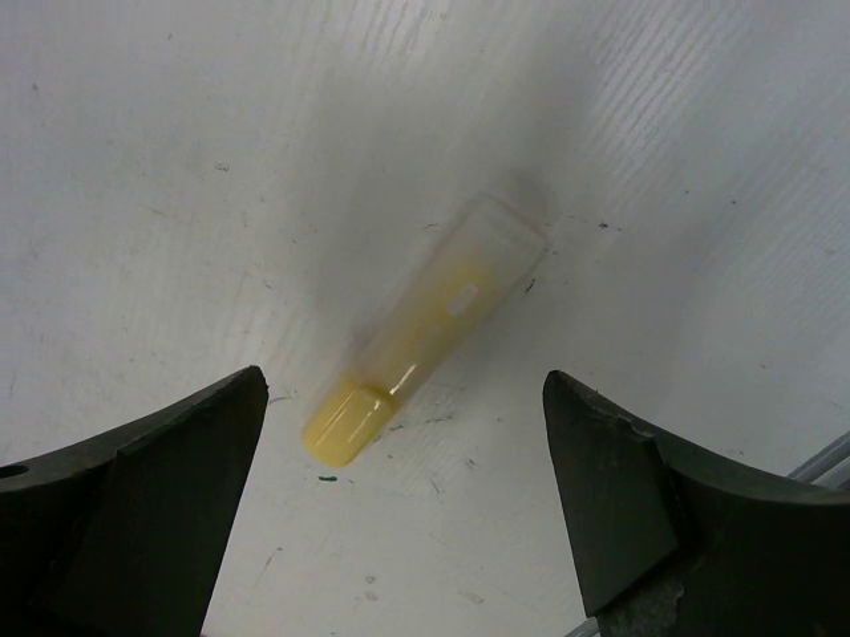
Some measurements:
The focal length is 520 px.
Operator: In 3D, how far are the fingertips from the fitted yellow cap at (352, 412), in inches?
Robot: 1.6
